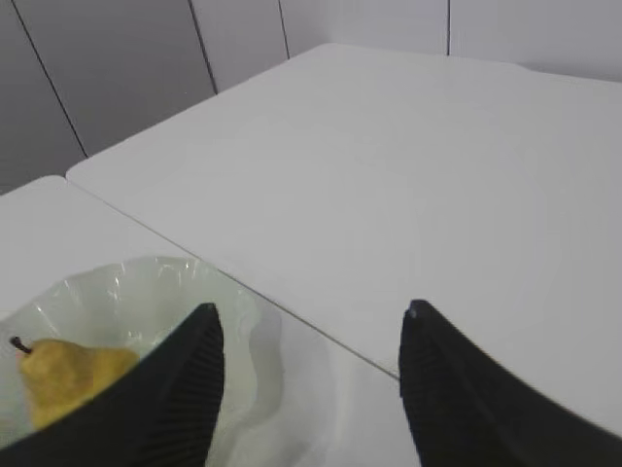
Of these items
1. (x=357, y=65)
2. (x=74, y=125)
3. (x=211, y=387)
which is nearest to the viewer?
(x=211, y=387)

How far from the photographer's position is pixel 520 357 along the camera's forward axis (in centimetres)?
34.0

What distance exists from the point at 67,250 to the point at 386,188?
1.189ft

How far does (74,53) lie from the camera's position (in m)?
1.081

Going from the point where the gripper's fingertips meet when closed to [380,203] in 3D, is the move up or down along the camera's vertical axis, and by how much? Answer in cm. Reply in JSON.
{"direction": "up", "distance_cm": 3.8}

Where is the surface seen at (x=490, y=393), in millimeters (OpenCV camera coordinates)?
(28, 29, 77)

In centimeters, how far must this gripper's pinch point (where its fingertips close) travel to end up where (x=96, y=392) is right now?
23.7

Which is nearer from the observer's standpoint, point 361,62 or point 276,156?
point 276,156

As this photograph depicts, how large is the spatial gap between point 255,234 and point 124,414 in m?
0.434

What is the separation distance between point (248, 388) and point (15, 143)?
101.5 centimetres

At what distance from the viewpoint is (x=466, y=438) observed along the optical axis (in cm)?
7.6

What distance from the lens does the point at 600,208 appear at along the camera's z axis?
17.95 inches

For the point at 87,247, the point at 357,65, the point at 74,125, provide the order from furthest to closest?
the point at 74,125 → the point at 357,65 → the point at 87,247

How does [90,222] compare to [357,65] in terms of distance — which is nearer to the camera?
[90,222]

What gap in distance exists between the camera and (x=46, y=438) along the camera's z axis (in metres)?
0.066

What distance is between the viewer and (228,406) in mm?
328

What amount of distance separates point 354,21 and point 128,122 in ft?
2.089

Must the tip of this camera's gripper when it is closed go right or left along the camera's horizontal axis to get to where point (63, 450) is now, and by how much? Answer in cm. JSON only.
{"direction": "left", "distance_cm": 3.1}

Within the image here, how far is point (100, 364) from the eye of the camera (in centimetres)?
30.8

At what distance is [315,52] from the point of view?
989mm

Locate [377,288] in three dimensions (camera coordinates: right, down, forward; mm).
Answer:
(56, 64, 415)

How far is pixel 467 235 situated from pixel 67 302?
0.355m

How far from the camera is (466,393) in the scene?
0.077 m

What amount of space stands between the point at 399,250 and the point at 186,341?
1.220ft

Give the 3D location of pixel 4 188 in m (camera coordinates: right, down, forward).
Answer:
(-0.688, -0.061, 1.072)

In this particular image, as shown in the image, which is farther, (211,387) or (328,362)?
(328,362)

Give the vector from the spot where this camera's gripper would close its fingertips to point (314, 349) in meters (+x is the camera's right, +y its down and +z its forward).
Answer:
(0.002, 0.079, 0.251)
